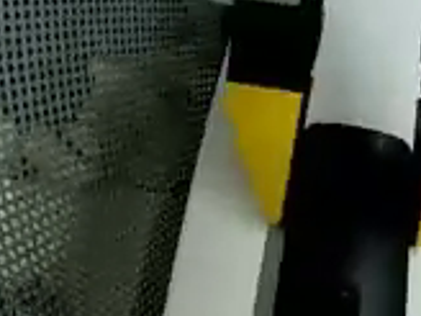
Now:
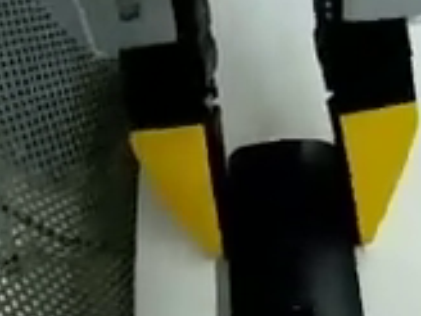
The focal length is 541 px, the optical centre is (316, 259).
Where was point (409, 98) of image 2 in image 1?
out of view
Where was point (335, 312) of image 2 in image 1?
[380, 307]
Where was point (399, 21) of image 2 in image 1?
out of view
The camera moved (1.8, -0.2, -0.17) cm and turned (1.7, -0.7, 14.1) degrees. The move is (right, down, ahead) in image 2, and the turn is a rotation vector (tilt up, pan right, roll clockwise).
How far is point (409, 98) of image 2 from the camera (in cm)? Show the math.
Same point in image 1: out of view, so can't triangulate
Depth ≈ 13.5 cm
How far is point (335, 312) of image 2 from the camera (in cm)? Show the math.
Same point in image 1: (380, 307)
Lens distortion: small
With the camera's turn undone = (380, 307) rotated by (-1.7, 0.7, -14.1) degrees = (399, 305)
Parallax in x = 399 - 335 = 64 px
Pixels from centre = 399 - 316 = 83 px
Depth = (focal length · move right - pixels from centre · move ahead) / parallax = (541 · 1.8 - 83 · (-0.17)) / 64 = (973.8 - (-14.11)) / 64 = 987.91 / 64 = 15.4 cm
